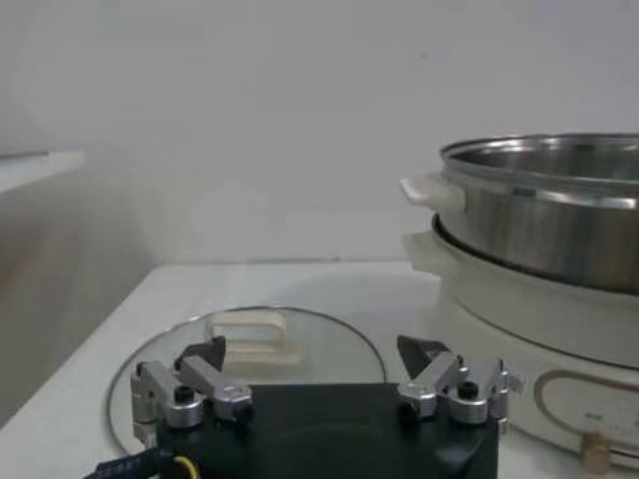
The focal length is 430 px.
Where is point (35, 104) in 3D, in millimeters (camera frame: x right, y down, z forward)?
(-448, -212, 641)

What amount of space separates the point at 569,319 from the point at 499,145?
0.763ft

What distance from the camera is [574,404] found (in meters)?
0.316

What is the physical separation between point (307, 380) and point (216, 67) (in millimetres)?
472

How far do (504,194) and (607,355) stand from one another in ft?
0.420

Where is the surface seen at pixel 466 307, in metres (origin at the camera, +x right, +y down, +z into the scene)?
(0.126, 0.059, 0.376)

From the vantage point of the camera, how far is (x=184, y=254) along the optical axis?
730mm

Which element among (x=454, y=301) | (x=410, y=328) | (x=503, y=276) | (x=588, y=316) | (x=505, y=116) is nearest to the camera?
(x=588, y=316)

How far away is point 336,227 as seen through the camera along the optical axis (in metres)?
0.722

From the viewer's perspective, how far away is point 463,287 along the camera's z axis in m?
0.372

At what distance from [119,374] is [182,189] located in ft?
1.123

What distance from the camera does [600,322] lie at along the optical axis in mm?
295

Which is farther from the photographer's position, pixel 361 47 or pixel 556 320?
pixel 361 47

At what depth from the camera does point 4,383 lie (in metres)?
0.806

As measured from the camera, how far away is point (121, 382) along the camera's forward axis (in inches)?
16.70

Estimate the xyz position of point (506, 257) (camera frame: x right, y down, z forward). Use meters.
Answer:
(0.139, 0.013, 0.327)

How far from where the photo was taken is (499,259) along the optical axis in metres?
0.333

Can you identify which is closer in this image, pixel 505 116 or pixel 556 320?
pixel 556 320

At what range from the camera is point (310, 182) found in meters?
0.697

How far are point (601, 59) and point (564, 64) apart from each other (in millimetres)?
53

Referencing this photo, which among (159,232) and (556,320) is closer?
(556,320)

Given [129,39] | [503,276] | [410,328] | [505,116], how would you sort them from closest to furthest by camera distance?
[503,276] → [410,328] → [129,39] → [505,116]

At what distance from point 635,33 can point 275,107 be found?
52.4 centimetres
